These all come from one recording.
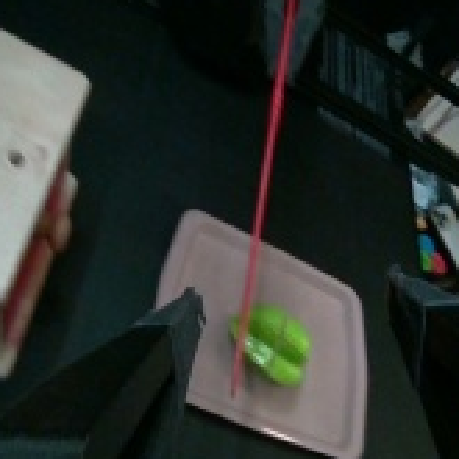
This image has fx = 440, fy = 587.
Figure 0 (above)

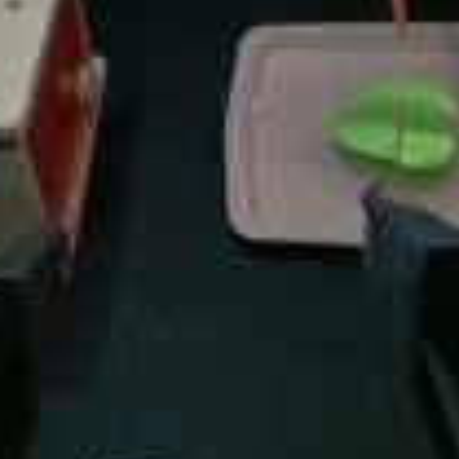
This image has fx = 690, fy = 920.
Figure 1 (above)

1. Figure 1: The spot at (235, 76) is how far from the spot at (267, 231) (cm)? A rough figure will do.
around 11 cm
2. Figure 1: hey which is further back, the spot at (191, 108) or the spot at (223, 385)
the spot at (191, 108)
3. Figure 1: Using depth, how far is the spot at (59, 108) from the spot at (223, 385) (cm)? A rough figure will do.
around 16 cm
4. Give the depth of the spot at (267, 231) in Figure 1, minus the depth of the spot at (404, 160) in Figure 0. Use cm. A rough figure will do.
-26 cm
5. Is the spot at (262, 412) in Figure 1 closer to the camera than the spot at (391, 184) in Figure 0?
yes
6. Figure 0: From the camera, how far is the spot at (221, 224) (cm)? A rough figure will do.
around 48 cm
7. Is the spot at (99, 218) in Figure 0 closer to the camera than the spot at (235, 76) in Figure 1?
yes
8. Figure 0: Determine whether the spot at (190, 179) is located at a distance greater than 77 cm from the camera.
no
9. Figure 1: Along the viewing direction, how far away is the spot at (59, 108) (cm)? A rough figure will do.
around 42 cm
